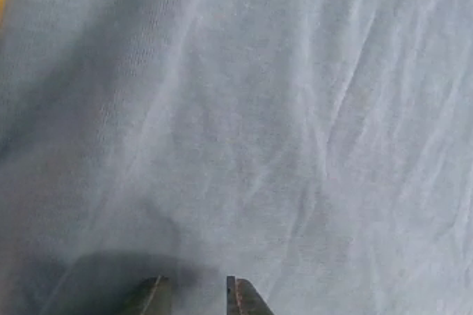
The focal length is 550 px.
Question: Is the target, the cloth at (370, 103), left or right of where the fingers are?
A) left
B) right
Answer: B) right

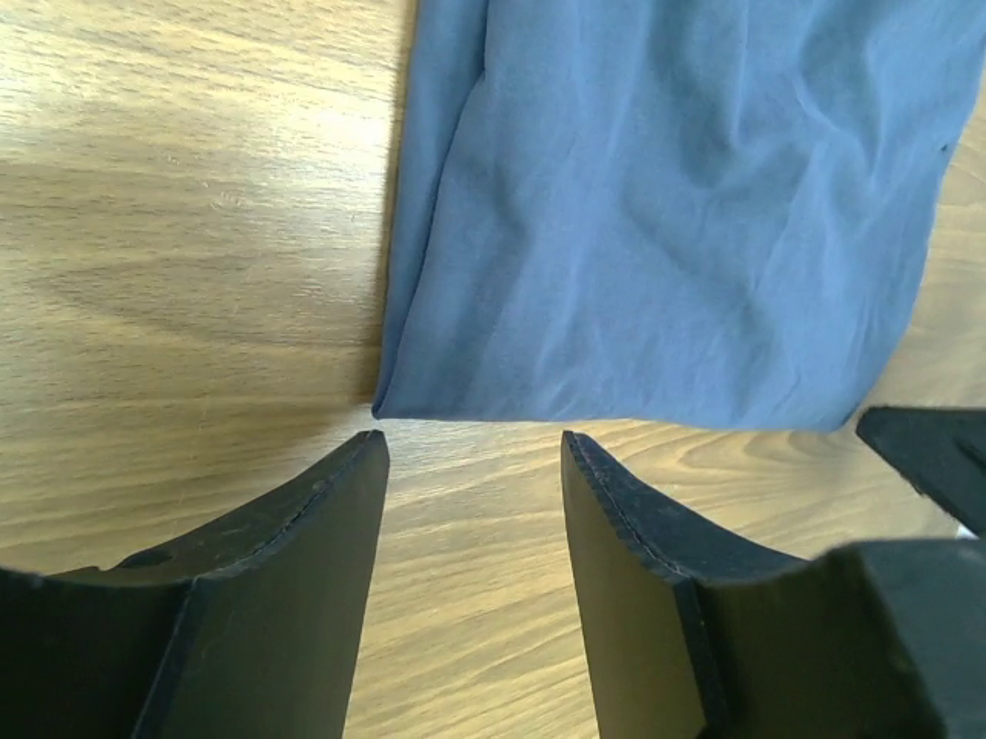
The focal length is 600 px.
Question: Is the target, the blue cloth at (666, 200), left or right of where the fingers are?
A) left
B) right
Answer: B) right

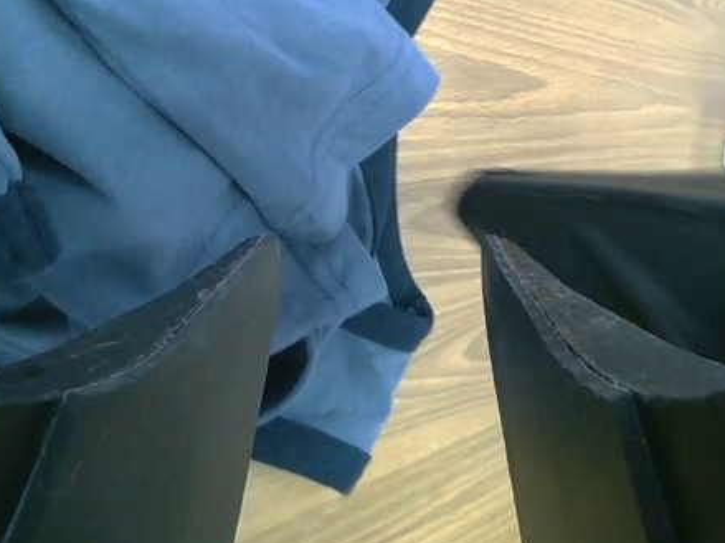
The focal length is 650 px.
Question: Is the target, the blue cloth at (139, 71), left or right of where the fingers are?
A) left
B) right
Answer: A) left

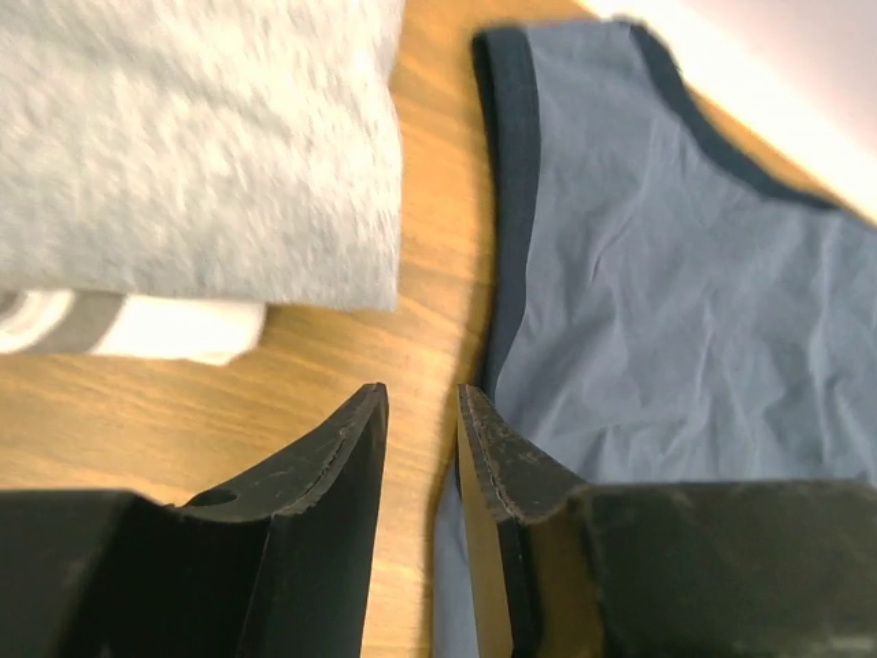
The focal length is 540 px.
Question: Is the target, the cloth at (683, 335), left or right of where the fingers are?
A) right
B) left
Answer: A) right

